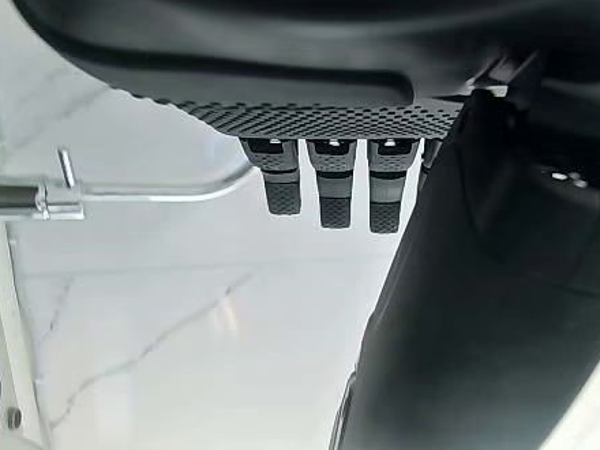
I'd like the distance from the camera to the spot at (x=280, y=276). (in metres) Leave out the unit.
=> 0.710
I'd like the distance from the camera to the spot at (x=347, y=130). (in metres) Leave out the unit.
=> 0.099
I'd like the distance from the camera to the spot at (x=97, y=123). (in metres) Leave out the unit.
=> 0.563
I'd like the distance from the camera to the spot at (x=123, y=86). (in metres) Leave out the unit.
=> 0.071
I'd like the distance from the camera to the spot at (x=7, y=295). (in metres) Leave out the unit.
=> 0.552
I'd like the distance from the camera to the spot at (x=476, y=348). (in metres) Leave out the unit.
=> 0.058
